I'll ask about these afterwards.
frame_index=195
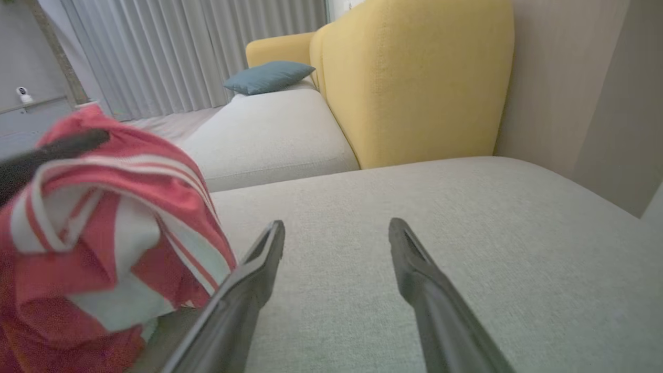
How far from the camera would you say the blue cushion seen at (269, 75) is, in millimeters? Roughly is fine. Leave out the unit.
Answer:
1635
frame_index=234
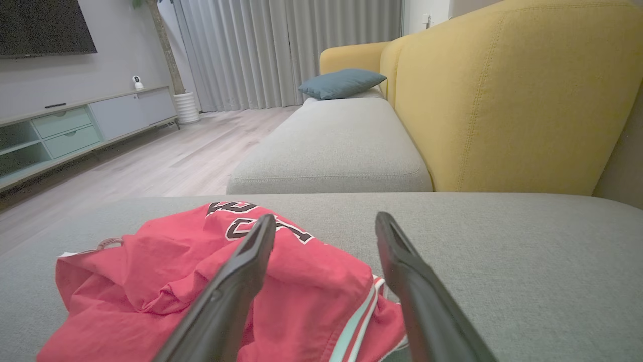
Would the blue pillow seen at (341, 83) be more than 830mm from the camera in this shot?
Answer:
yes
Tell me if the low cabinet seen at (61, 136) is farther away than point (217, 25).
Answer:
no
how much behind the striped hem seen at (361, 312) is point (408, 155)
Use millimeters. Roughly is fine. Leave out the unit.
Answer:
501
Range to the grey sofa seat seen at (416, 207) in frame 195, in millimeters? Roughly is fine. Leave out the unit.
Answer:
336
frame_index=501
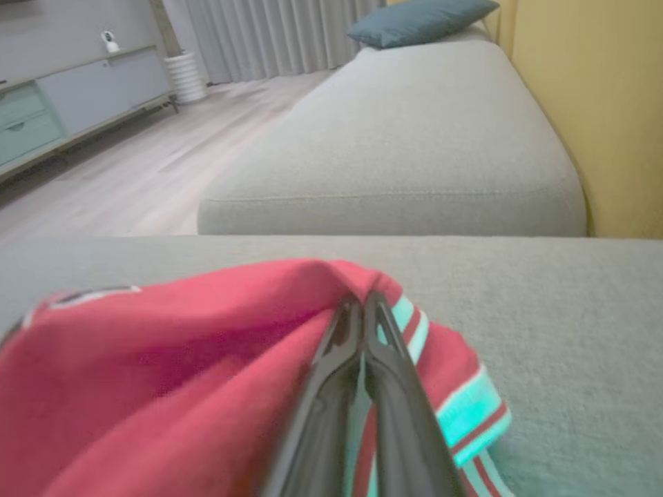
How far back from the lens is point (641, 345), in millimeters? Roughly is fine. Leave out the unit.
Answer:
151
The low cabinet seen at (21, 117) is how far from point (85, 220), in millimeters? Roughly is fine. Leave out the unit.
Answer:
967
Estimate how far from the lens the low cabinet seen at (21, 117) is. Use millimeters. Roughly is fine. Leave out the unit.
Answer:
1906
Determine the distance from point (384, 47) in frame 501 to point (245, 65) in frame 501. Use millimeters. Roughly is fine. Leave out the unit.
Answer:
2832
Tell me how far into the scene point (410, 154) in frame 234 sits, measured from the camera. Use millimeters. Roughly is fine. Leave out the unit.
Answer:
684
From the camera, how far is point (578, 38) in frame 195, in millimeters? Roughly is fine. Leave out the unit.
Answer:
409
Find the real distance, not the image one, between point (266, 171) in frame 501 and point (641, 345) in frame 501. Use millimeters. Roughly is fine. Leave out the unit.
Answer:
474
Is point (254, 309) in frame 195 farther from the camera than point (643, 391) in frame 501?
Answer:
no
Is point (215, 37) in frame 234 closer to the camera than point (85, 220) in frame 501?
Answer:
no
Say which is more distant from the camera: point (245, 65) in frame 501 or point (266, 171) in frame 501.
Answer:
point (245, 65) in frame 501
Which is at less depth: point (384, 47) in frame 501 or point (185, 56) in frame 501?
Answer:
point (384, 47) in frame 501
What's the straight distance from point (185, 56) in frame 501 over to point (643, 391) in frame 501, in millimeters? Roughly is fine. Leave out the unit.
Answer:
3607
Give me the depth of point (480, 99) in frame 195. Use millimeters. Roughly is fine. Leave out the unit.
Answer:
546
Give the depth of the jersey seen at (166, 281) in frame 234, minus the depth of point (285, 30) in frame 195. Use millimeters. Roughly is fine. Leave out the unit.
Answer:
-3131
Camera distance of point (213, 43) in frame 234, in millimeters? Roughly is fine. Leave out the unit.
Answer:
3453
